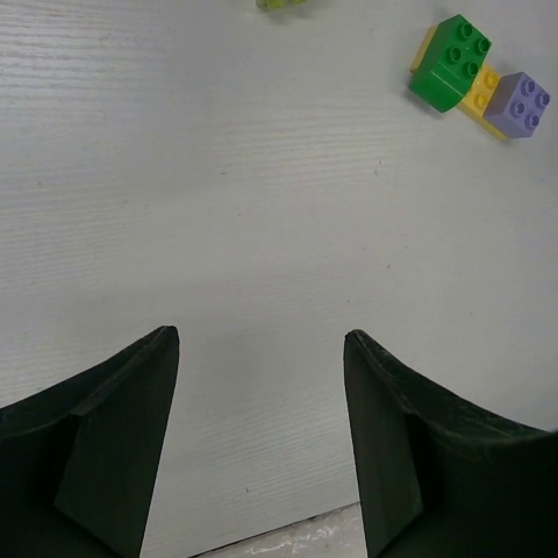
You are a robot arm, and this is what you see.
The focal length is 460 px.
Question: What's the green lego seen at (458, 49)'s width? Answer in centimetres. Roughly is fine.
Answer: 3

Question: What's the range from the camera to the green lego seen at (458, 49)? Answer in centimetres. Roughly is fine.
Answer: 28

